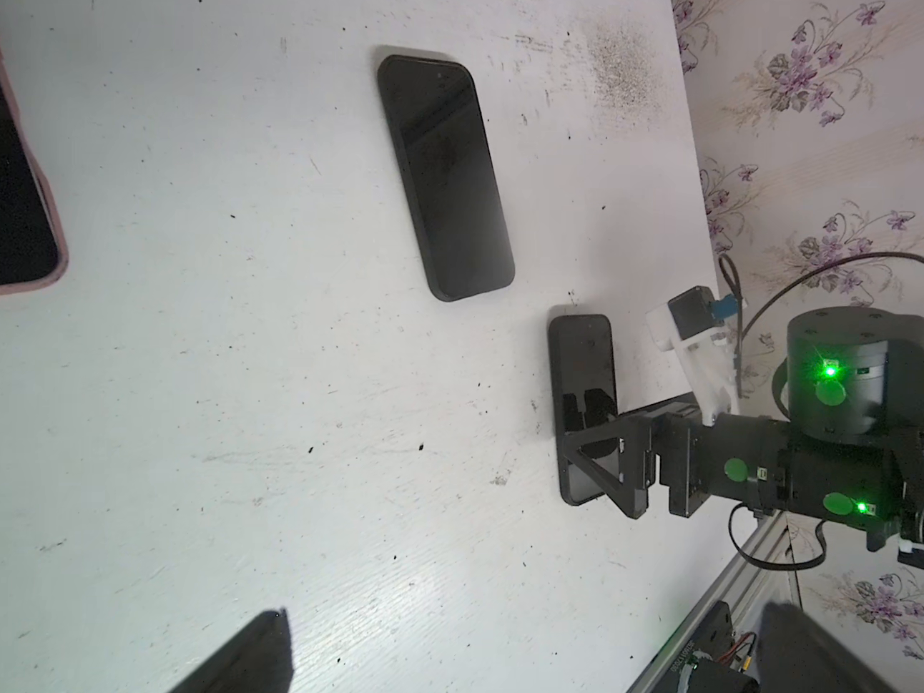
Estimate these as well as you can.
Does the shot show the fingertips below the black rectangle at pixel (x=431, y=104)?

Yes.

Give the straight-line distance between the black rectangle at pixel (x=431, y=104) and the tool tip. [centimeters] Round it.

The black rectangle at pixel (x=431, y=104) lies roughly 32 cm from the fingertips.

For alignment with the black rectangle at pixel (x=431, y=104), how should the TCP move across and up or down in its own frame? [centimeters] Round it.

To line the gripper up with the black rectangle at pixel (x=431, y=104) in its own frame, it should move 6 cm to the left and 9 cm up.

